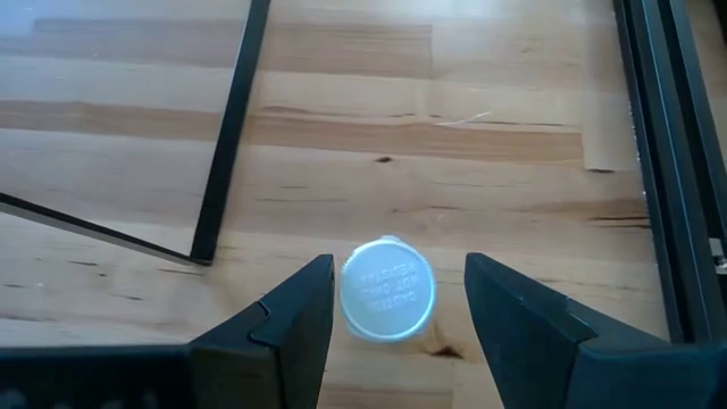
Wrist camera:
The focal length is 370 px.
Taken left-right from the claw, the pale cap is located 0.6 centimeters left.
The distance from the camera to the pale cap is 9.9 centimeters.
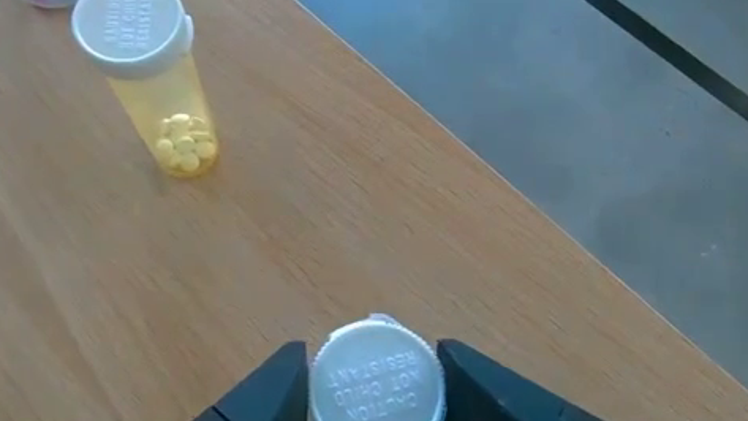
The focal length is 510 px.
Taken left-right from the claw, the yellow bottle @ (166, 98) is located 5.7 centimeters left.
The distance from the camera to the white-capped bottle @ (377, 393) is 9.6 centimeters.
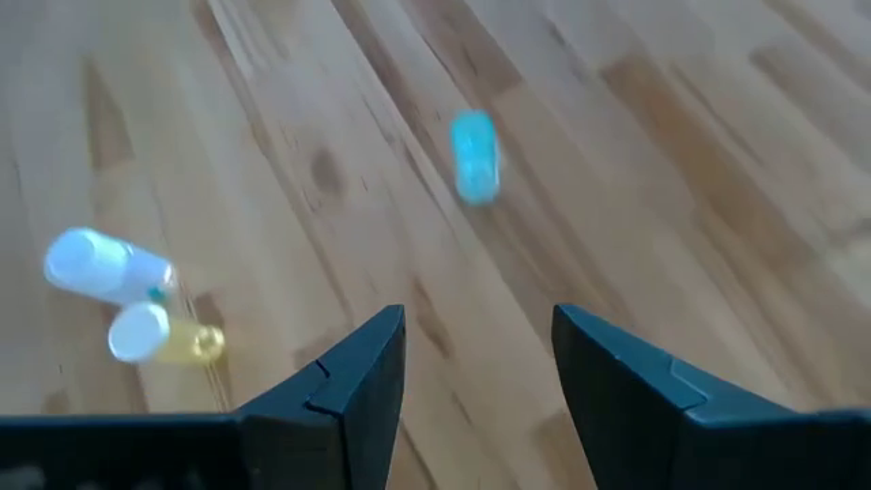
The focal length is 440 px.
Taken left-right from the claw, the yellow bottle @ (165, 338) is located 14.4 centimeters left.
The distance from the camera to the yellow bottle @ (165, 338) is 20.9 centimeters.
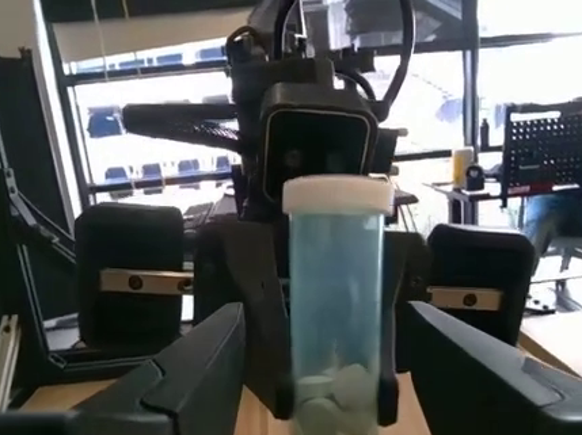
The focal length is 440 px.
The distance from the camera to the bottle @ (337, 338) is 10.1 centimeters.
